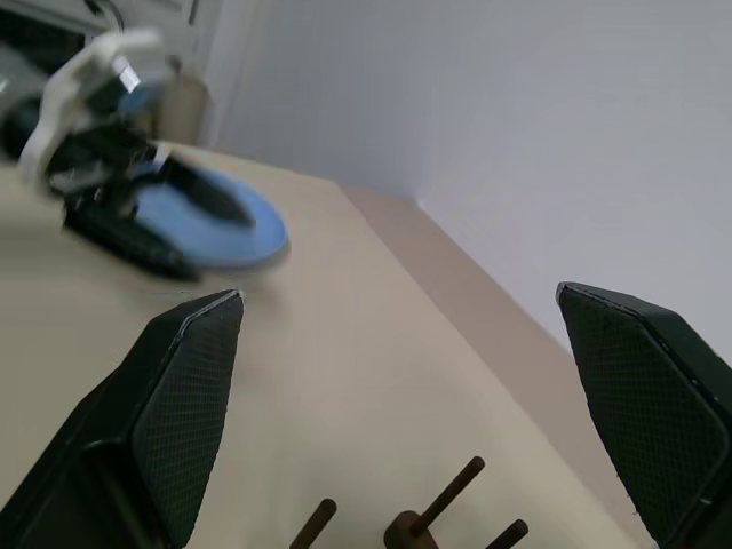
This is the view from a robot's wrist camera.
(1) Compute the depth of point (405, 279) in camera coordinates. Reply in plain English.
Solution: Approximately 62.1cm.
(2) What's the camera depth reading for point (161, 337)? Reply in plain English.
Solution: Estimated at 7.2cm.
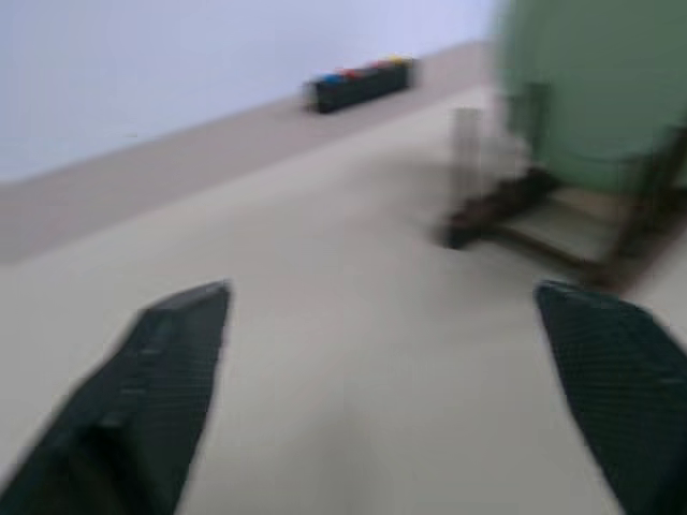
(3) Compute the depth of point (129, 372) in camera coordinates. Reply in plain English.
Solution: Approximately 6.1cm.
(4) What's the camera depth reading for point (353, 77)? Reply in plain English.
Solution: Estimated at 59.5cm.
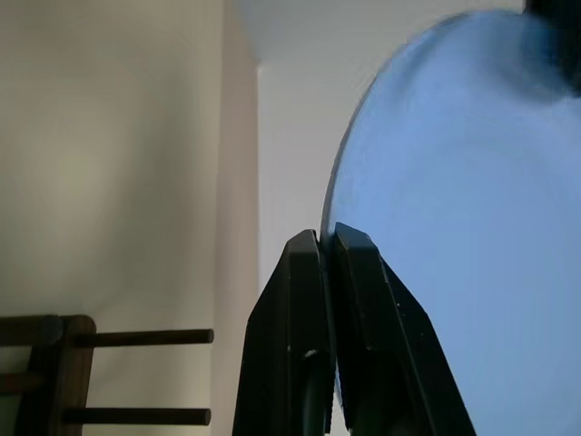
(5) Compute the depth of point (355, 296) in camera coordinates. Reply in plain English.
Solution: Approximately 6.8cm.
(6) What's the camera depth reading for point (533, 363)? Reply in plain English.
Solution: Estimated at 14.3cm.
